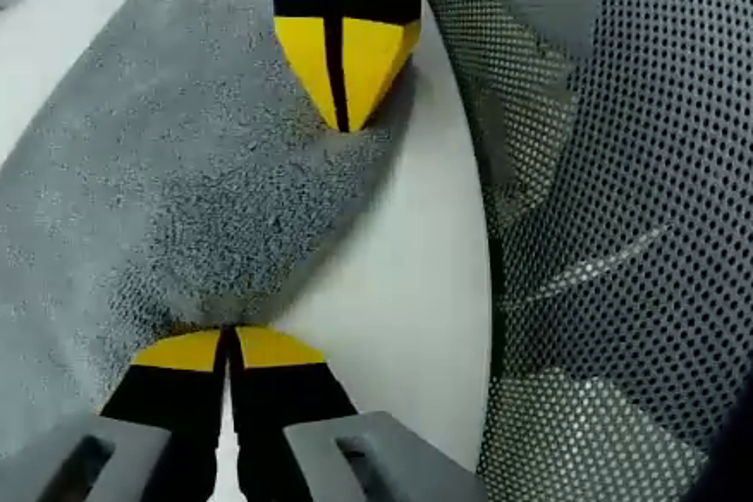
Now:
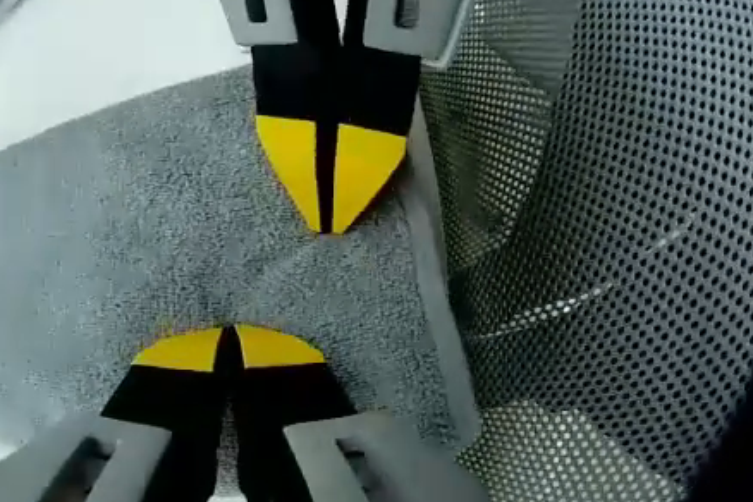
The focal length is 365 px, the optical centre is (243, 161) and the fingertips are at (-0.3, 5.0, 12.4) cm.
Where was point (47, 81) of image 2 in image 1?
[66, 53]
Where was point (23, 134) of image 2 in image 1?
[38, 105]
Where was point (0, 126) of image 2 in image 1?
[19, 102]
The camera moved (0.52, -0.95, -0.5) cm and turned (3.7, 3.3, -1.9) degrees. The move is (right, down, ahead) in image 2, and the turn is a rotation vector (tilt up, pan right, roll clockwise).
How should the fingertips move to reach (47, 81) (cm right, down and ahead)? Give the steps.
Same point in image 1: (66, 53)
Lens distortion: too large to triangulate
Depth by eye: about 25.9 cm
Right of the camera: about -15.8 cm
Down from the camera: about -6.5 cm
Offset = (right, down, depth) - fingertips = (-15.8, -6.5, 25.9) - (-0.3, 5.0, 12.4) = (-15.5, -11.5, 13.5) cm
Would closing now pinch that exact spot? no
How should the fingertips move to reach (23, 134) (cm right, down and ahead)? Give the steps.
Same point in image 1: (38, 105)
Lens distortion: too large to triangulate
Depth by eye: about 23.2 cm
Right of the camera: about -16.1 cm
Down from the camera: about -2.0 cm
Offset = (right, down, depth) - fingertips = (-16.1, -2.0, 23.2) - (-0.3, 5.0, 12.4) = (-15.8, -7.0, 10.8) cm
Would closing now pinch that exact spot? no
